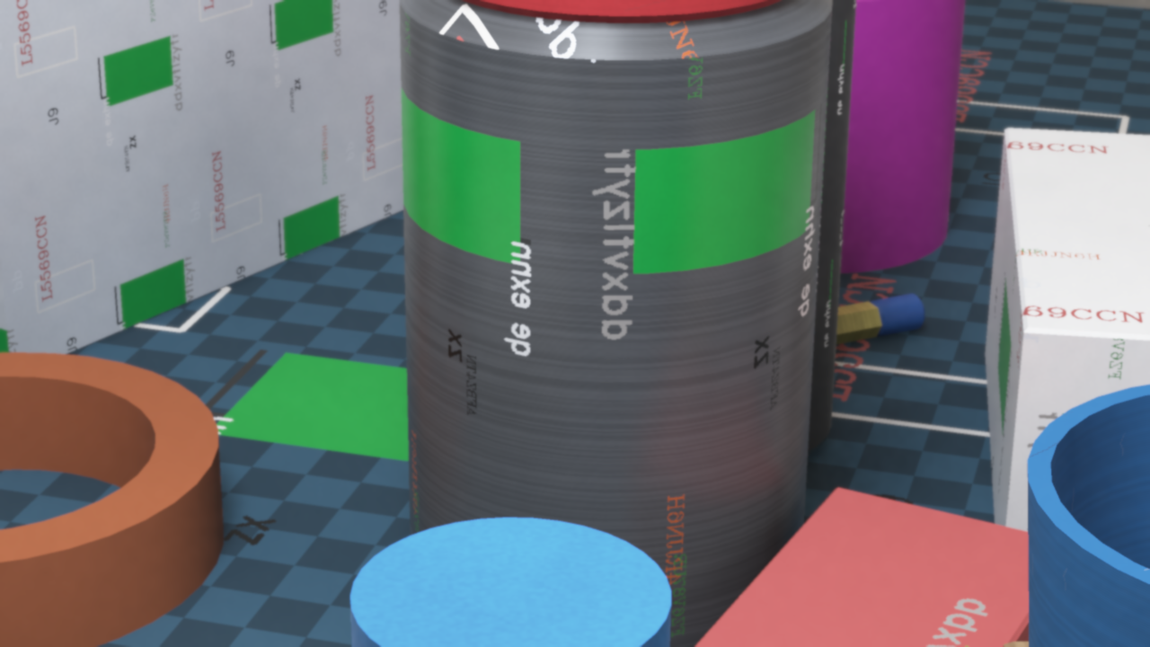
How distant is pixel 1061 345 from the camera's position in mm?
478

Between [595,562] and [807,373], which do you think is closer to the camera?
[595,562]

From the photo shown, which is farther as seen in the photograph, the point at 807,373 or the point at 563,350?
the point at 807,373

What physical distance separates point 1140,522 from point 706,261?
0.12 meters

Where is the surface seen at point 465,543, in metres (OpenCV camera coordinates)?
(-0.011, 0.021, 0.230)

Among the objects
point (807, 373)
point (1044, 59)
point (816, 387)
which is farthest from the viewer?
point (1044, 59)

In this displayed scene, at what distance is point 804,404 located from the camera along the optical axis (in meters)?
0.47

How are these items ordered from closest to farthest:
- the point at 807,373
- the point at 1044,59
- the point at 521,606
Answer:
the point at 521,606 < the point at 807,373 < the point at 1044,59

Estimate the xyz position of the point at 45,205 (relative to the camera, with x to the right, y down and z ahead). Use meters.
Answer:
(-0.133, -0.030, 0.594)

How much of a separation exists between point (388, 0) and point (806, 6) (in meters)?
0.27

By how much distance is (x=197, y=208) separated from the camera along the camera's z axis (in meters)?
0.64

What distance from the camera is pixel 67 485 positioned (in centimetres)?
54.7

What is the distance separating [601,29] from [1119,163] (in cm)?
20.1

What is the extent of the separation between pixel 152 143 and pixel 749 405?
0.23 metres

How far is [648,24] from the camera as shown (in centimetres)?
41.5

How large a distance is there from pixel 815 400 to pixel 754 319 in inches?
4.48

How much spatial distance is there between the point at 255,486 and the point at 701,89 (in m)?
0.18

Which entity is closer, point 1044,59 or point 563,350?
point 563,350

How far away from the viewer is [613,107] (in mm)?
416

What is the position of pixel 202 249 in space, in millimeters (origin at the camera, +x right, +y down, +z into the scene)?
(-101, -20, 645)

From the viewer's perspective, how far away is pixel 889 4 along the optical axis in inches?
25.28

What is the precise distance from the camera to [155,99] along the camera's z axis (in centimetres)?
61.6

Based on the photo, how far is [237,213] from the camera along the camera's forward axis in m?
0.65
